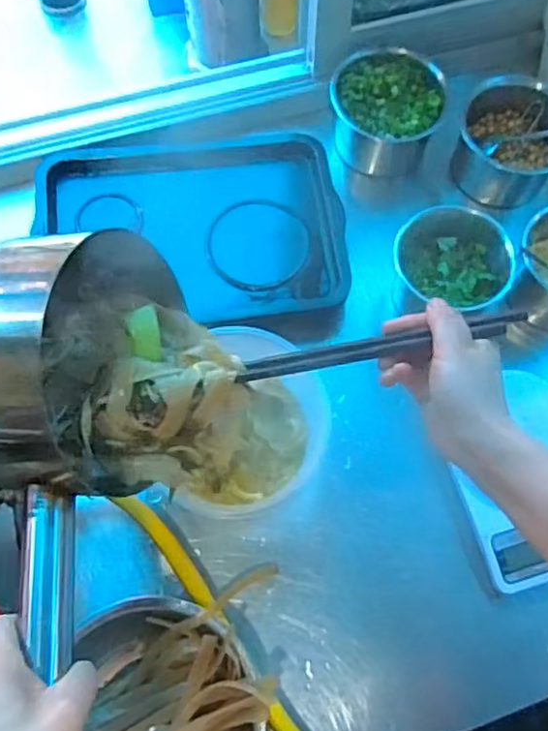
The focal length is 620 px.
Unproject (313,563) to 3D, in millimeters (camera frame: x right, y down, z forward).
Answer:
(37, 185, 585)

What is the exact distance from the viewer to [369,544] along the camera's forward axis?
0.590 metres

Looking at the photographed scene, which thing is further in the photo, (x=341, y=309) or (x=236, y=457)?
(x=341, y=309)

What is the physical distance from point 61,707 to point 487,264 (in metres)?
0.549

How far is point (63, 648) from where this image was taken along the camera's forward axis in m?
0.367

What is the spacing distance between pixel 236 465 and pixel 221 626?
13.9cm

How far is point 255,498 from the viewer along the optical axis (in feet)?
1.875

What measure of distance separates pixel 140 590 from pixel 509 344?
1.539 feet

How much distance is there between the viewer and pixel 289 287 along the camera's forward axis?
66.6cm

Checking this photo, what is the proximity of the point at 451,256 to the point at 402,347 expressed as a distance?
11.02 inches

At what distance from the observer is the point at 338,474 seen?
606 mm

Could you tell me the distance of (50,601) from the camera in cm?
37.7

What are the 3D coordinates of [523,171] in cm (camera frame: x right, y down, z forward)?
(28.1, -21.8, 69.2)

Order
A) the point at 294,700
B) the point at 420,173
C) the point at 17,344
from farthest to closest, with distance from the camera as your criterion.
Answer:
the point at 420,173 > the point at 294,700 > the point at 17,344

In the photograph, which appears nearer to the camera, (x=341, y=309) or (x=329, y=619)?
(x=329, y=619)

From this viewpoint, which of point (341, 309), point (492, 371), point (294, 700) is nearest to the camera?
point (492, 371)

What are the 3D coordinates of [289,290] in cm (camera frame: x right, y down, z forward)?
(1.6, -8.0, 66.6)

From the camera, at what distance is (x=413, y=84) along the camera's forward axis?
28.02 inches

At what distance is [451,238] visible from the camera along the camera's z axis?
2.159ft

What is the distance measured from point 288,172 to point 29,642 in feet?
1.747

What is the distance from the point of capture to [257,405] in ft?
1.974

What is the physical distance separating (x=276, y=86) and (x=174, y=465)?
49.6 cm

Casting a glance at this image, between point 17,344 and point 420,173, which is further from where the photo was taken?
point 420,173
